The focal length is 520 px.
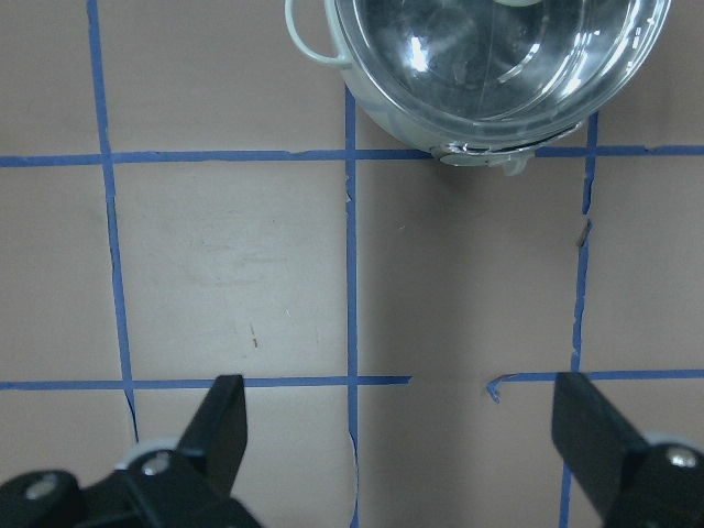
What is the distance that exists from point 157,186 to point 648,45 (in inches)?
17.39

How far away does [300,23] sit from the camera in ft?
1.61

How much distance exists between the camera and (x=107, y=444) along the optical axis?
56.3cm

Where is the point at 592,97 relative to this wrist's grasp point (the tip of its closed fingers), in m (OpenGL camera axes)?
(0.159, 0.160, -0.219)

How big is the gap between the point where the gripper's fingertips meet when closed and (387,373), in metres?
0.40

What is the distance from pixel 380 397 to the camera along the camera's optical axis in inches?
22.02

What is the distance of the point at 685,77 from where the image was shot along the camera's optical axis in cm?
50.4

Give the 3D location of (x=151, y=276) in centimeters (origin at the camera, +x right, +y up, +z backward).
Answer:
(-21.6, -1.5, -53.1)

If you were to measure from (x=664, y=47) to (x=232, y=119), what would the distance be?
1.403 feet

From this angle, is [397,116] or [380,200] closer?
[397,116]

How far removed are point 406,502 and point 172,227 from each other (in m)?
0.40

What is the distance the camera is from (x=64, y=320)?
537 millimetres

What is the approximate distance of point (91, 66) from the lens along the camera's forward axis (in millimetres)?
492

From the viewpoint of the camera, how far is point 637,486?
3.65 inches

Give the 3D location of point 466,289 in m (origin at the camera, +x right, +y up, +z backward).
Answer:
(0.111, -0.029, -0.539)

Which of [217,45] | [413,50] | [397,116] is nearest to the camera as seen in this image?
[397,116]

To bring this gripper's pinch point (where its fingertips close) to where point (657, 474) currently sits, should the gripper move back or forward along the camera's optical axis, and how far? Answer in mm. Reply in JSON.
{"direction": "back", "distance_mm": 65}

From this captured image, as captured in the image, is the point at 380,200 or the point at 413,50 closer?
the point at 413,50

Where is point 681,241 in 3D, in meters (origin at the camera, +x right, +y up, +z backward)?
(0.333, 0.022, -0.533)

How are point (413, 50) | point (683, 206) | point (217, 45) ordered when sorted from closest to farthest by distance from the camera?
point (413, 50)
point (217, 45)
point (683, 206)

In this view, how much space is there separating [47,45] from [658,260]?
644 mm

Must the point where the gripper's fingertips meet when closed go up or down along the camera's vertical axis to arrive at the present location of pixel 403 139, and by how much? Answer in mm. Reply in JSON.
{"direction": "up", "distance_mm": 149}

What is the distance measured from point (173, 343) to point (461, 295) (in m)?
0.31

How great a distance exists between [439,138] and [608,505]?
31.6 centimetres

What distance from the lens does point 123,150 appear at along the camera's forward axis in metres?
0.51

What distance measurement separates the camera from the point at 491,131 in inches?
15.17
